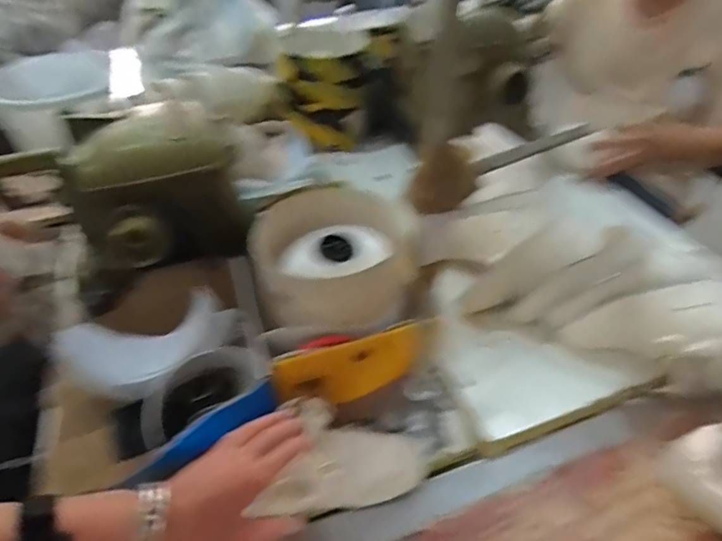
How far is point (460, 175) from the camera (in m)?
0.454
